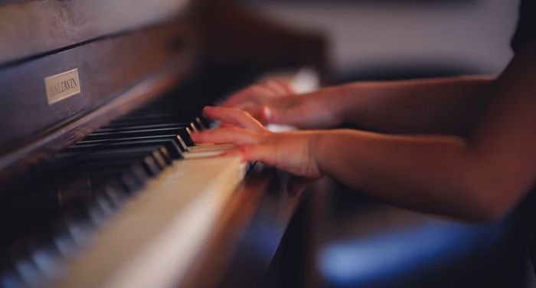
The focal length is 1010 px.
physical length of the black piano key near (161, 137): 8.8 centimetres
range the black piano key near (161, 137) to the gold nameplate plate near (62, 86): 9.3 centimetres
